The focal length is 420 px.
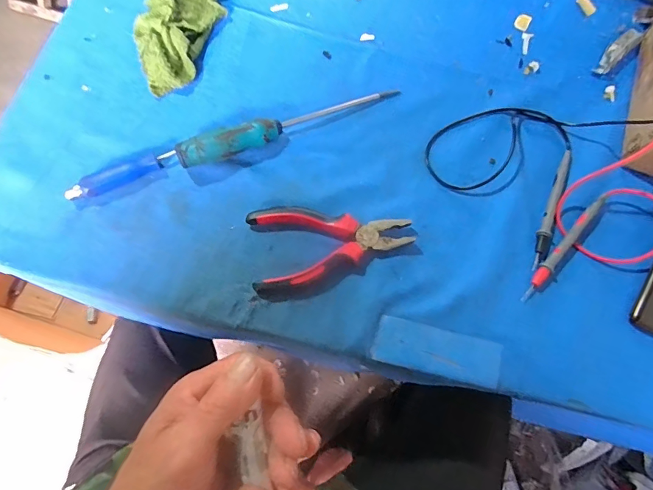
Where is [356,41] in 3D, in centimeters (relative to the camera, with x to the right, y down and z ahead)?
(3.6, -24.3, 50.1)

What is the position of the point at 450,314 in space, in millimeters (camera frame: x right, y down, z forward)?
(117, 66, 394)

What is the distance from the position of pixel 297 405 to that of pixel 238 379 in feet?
2.501

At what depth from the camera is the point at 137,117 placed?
459mm

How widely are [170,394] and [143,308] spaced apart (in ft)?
0.519

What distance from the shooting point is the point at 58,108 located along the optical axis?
0.449 m

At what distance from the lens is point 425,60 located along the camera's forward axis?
491 millimetres

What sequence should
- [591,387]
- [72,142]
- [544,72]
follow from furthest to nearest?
[544,72]
[72,142]
[591,387]

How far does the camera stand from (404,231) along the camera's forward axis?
409mm

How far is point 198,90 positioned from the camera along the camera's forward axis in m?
0.471

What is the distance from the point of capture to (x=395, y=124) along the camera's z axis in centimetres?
46.5

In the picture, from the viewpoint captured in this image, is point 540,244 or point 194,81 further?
point 194,81

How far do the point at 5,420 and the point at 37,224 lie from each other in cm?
80.5

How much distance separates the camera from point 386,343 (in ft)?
1.264

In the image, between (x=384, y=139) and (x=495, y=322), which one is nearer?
(x=495, y=322)

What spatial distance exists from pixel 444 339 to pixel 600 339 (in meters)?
0.150

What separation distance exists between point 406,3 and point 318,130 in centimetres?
21.6

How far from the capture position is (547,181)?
44.1 cm

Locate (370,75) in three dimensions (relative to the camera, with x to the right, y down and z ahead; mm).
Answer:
(51, -196, 485)

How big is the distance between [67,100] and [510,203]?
0.485m

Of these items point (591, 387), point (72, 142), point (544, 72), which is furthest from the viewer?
point (544, 72)

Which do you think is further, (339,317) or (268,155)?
(268,155)

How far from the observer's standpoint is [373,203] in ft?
1.414
